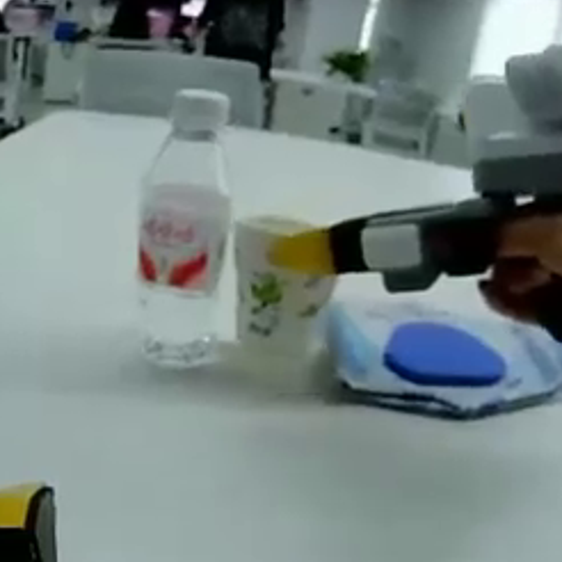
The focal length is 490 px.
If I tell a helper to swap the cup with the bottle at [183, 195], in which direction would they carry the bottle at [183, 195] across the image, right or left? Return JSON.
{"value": "right"}
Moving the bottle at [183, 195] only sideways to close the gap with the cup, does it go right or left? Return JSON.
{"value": "right"}
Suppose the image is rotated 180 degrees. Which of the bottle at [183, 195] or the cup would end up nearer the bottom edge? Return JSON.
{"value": "the bottle"}
